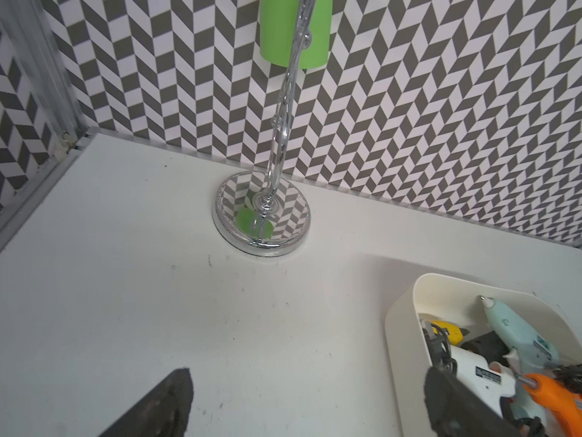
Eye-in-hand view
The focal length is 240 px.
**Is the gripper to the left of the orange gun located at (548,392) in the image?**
Yep

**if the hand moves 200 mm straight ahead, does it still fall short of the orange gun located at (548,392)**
Nope

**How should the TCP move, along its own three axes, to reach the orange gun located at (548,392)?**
280 mm to the right, then 178 mm down, then 96 mm forward

